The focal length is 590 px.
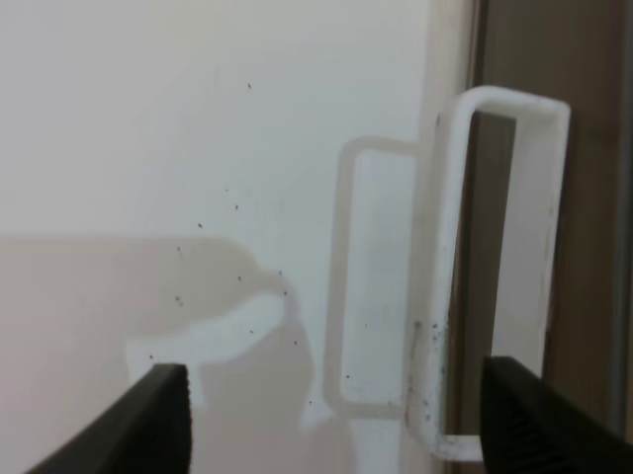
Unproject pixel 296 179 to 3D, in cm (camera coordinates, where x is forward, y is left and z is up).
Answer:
(20.1, 0.6, 2.1)

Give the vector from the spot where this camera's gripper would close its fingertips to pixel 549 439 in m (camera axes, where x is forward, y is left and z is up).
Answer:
(-0.032, -0.030, 0.001)

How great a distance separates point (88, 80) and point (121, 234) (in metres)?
0.048

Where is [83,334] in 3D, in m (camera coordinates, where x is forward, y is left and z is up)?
(0.181, 0.069, -0.028)

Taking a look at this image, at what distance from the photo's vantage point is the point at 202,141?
0.635 ft

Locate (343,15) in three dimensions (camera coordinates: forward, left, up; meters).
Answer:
(0.208, -0.010, 0.079)

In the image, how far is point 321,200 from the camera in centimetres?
20.3

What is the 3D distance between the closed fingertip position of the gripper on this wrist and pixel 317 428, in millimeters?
86

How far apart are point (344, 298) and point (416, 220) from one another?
0.126 feet

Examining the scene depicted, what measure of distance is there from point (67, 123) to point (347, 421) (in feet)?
0.429

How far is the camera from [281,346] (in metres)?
0.197

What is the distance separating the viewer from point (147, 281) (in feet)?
0.612

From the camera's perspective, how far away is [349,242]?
0.205 meters

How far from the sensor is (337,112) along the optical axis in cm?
20.7

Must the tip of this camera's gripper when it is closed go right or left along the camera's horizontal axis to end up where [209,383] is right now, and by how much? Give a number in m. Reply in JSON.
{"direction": "left", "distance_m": 0.038}

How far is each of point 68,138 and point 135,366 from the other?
0.238 ft

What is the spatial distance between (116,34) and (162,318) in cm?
9.0

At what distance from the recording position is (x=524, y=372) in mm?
106

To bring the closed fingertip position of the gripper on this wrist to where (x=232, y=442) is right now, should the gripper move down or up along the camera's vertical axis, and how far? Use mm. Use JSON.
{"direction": "down", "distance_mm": 34}

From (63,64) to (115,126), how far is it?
2.3cm

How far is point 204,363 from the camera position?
19.0cm

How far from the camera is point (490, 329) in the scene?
0.216 m
